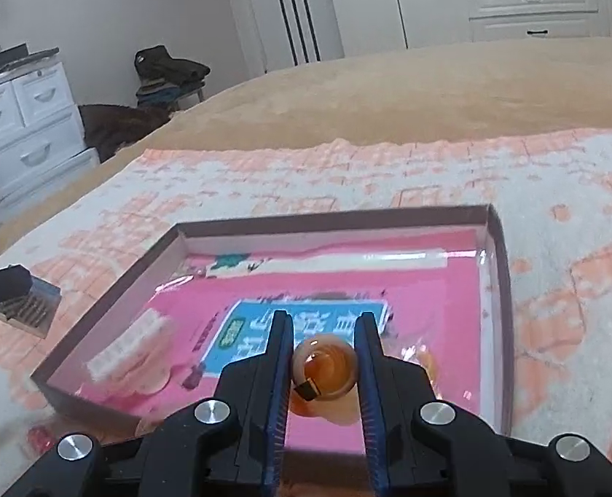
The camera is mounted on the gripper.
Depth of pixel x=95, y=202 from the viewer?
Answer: 67.3 centimeters
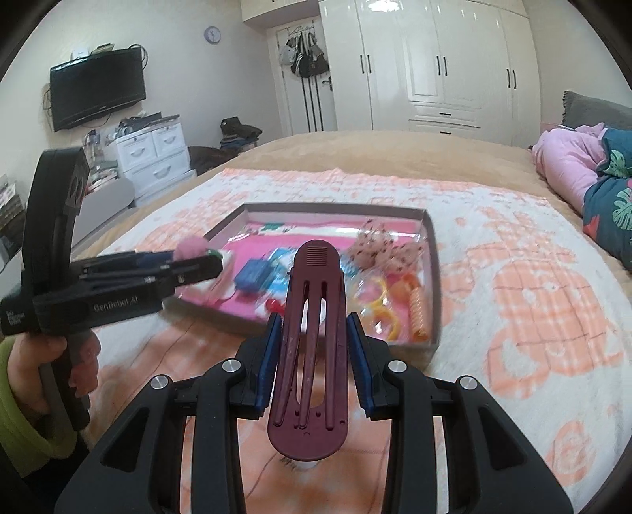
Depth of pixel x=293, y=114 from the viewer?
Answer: 297.3 centimeters
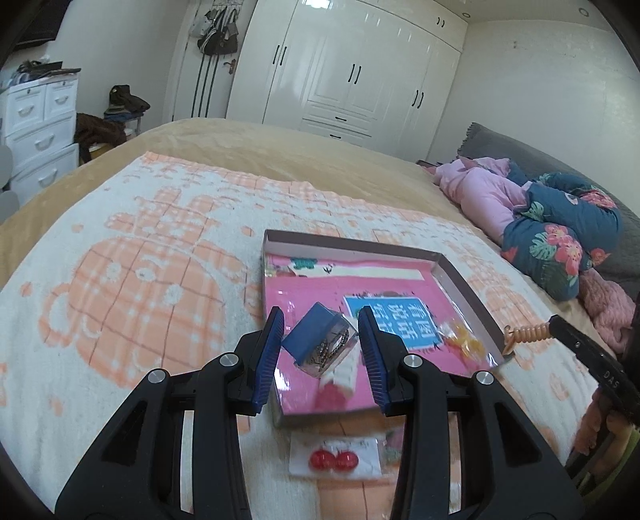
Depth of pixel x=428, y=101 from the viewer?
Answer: 226.2 centimeters
